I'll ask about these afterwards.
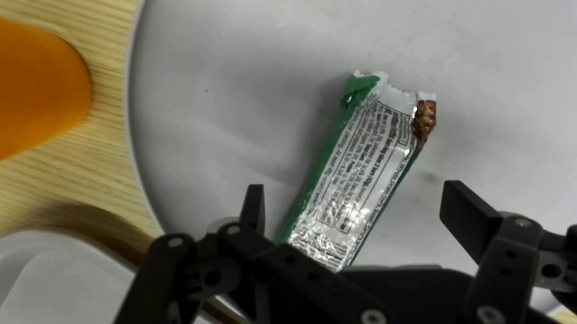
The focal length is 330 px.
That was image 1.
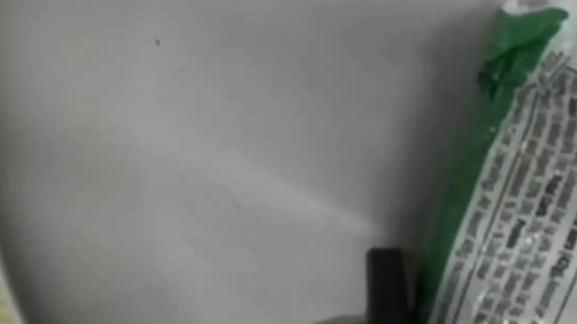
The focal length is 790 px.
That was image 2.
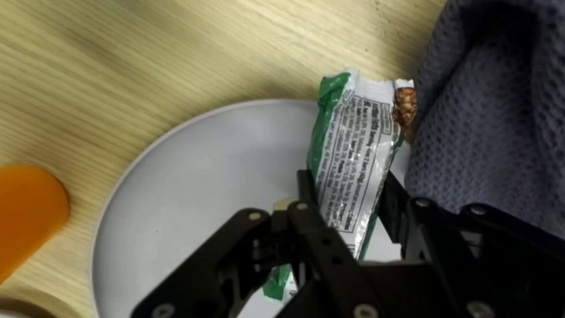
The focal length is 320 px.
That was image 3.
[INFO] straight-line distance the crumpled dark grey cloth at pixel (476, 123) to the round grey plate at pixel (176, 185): 19.0 centimetres.
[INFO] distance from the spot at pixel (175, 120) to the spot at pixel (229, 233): 13.1 centimetres.
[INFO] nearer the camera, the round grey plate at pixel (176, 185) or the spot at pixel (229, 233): The spot at pixel (229, 233).
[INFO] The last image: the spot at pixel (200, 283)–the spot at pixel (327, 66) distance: 16.4 centimetres.
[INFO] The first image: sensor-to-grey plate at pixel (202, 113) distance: 17.4 centimetres.
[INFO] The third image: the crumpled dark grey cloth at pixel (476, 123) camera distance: 17.5 centimetres.
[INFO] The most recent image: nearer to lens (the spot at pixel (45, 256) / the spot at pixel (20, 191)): The spot at pixel (20, 191).
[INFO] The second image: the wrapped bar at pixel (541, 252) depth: 14.4 centimetres.
